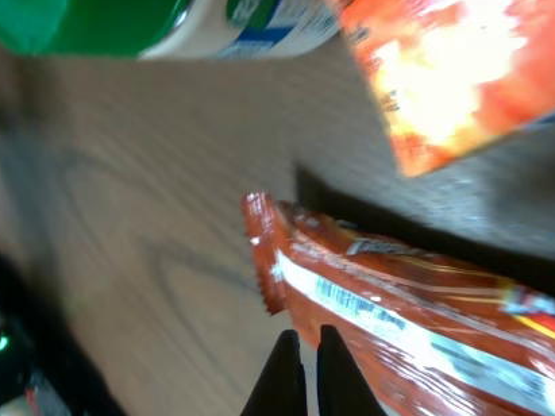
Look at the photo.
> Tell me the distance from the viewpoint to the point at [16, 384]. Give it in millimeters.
I'd estimate 383 millimeters.
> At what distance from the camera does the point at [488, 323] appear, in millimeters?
About 106 millimeters.
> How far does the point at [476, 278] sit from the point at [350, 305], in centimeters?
Best guess: 3.9 centimeters.
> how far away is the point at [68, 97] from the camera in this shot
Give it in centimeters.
Approximately 26.8 centimeters.
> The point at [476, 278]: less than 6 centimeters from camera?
No.
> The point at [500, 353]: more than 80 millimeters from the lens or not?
Yes.
